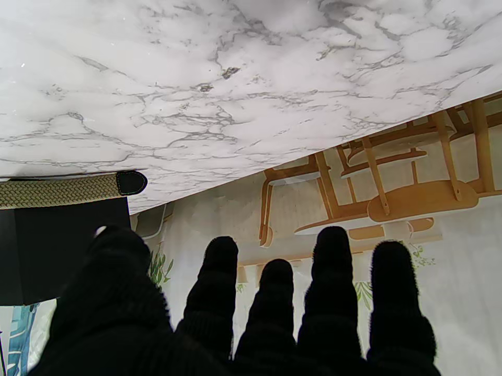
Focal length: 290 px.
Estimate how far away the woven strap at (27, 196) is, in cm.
32.2
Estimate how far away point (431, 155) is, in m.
0.519
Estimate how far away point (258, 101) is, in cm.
24.2
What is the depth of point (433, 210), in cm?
50.8
